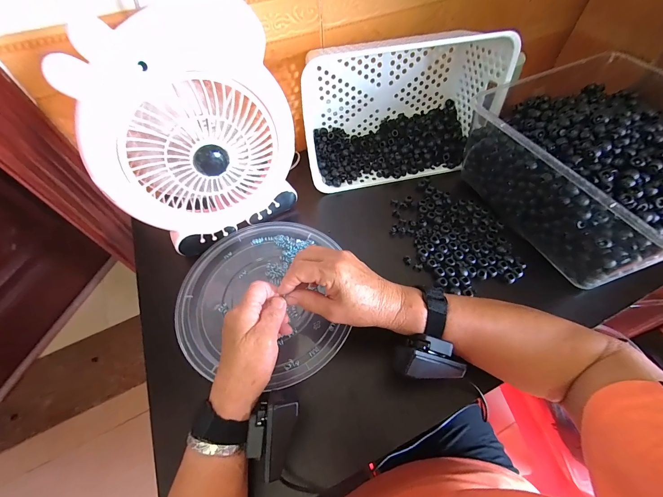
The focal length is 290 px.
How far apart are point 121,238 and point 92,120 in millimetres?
308

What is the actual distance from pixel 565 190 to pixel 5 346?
165.8cm

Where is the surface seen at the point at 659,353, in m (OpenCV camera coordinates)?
(0.634, 0.203, 0.557)

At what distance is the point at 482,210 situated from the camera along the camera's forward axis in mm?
459

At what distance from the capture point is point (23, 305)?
105.0cm

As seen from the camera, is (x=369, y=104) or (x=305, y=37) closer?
(x=305, y=37)

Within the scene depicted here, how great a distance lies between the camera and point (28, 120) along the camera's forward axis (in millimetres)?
355

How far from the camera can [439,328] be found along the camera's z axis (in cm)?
30.0

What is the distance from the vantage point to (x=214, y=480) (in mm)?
237

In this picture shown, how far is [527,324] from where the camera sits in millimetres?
294

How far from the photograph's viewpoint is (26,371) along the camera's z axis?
106.2 centimetres

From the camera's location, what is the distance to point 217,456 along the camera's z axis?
24.4cm

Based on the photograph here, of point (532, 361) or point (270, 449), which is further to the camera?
point (532, 361)

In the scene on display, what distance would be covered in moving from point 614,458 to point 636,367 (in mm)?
84

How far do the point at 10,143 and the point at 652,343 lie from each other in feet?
3.599

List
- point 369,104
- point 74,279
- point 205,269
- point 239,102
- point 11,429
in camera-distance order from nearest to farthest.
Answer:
point 239,102
point 205,269
point 369,104
point 11,429
point 74,279

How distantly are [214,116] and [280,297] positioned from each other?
0.224m

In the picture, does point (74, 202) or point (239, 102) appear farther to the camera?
point (74, 202)

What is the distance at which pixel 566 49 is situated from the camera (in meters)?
0.662

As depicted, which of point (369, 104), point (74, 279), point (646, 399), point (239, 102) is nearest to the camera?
point (646, 399)

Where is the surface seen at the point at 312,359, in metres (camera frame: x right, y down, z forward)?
(-0.023, 0.133, 0.345)

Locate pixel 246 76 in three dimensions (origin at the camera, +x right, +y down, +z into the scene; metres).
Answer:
(-0.099, -0.200, 0.335)

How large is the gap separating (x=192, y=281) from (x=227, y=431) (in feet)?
0.722
